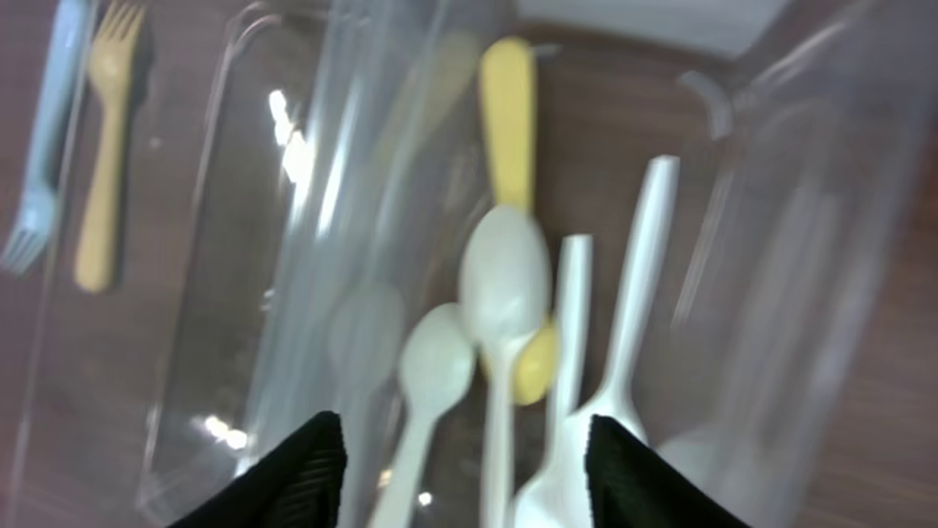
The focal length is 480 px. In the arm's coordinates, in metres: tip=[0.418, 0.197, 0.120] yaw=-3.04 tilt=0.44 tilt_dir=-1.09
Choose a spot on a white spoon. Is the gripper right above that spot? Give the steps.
White spoon: pixel (437, 360)
Going straight down, the gripper lands at: (510, 335)
Error right in the image ≈ -0.035 m
Error up in the image ≈ -0.014 m
Image right, in the arm's axes = (cos(yaw), sin(yaw)) = (cos(-3.04), sin(-3.04)) = (-0.995, -0.101)
Image up, in the arm's axes = (-sin(yaw), cos(yaw)) = (0.101, -0.995)
Move = error right · image right + error up · image up = -0.035 · (-0.995, -0.101) + (-0.014) · (0.101, -0.995) = (0.033, 0.017) m
Target = tip + move = (0.418, 0.197) + (0.033, 0.017) = (0.451, 0.214) m
Length of the move = √(0.033² + 0.017²) = 0.037 m
Lined up (within 0.02 m)? 0.037 ≥ 0.02, so no
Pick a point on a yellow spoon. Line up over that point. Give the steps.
Yellow spoon: pixel (506, 72)
Going straight down, the gripper lands at: (510, 335)
Error right in the image ≈ -0.002 m
Error up in the image ≈ 0.115 m
Image right, in the arm's axes = (cos(yaw), sin(yaw)) = (cos(-3.04), sin(-3.04)) = (-0.995, -0.101)
Image up, in the arm's axes = (-sin(yaw), cos(yaw)) = (0.101, -0.995)
Move = error right · image right + error up · image up = -0.002 · (-0.995, -0.101) + 0.115 · (0.101, -0.995) = (0.014, -0.114) m
Target = tip + move = (0.418, 0.197) + (0.014, -0.114) = (0.432, 0.083) m
Length of the move = √(0.014² + (-0.114)²) = 0.115 m
Lined up to begin with (within 0.02 m)? 0.115 ≥ 0.02, so no
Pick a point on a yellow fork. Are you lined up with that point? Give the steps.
Yellow fork: pixel (119, 31)
Going straight down, the gripper lands at: (510, 335)
Error right in the image ≈ -0.213 m
Error up in the image ≈ 0.154 m
Image right, in the arm's axes = (cos(yaw), sin(yaw)) = (cos(-3.04), sin(-3.04)) = (-0.995, -0.101)
Image up, in the arm's axes = (-sin(yaw), cos(yaw)) = (0.101, -0.995)
Move = error right · image right + error up · image up = -0.213 · (-0.995, -0.101) + 0.154 · (0.101, -0.995) = (0.227, -0.132) m
Target = tip + move = (0.418, 0.197) + (0.227, -0.132) = (0.645, 0.065) m
Length of the move = √(0.227² + (-0.132)²) = 0.263 m
Lined up (within 0.02 m)? 0.263 ≥ 0.02, so no
